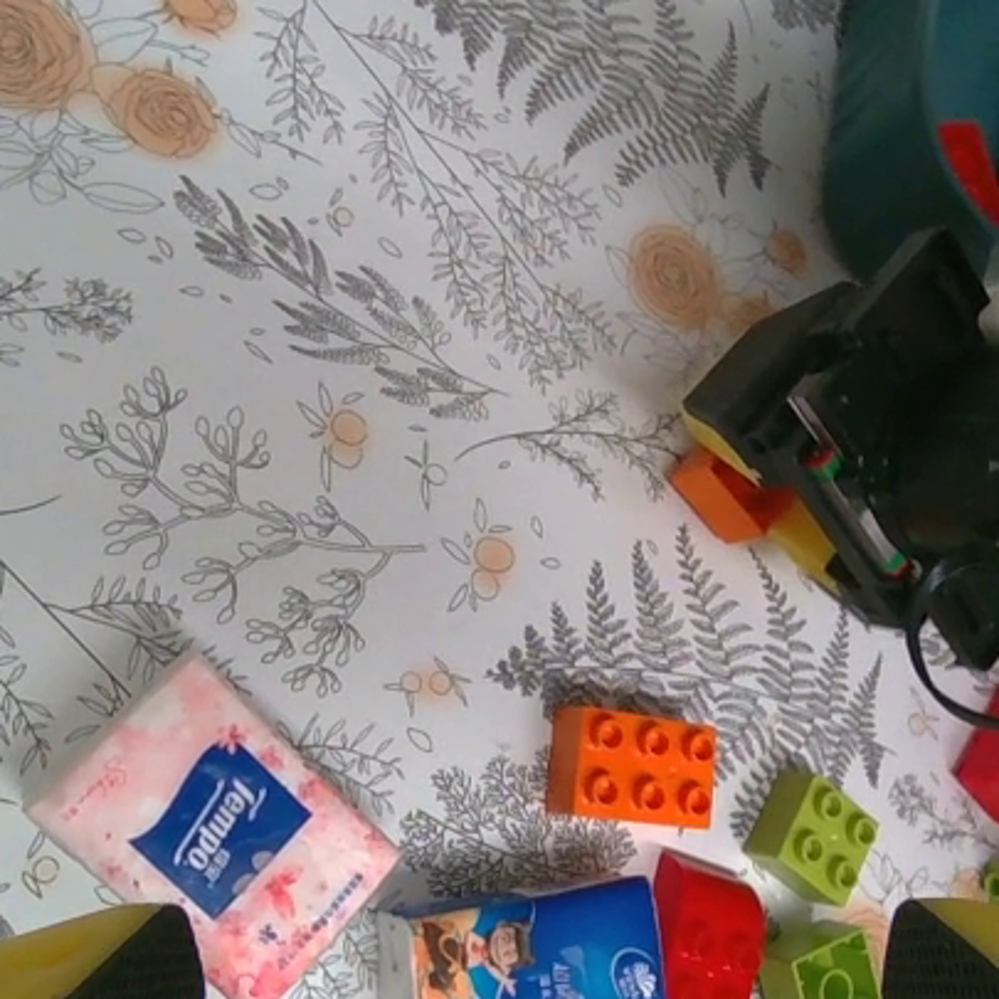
Suppose the image is rotated 180 degrees. Which of the pink tissue packet near 208,827 or the blue printed packet near 521,990 would end up nearer the top edge?
the blue printed packet
If the photo were rotated a quarter turn counterclockwise, would the pink tissue packet near 208,827 end up nearer the top or bottom?
bottom
Reading the image line by line, starting at the top like a page of text, which of the pink tissue packet near 208,827 or the blue printed packet near 521,990 comes earlier?
the pink tissue packet
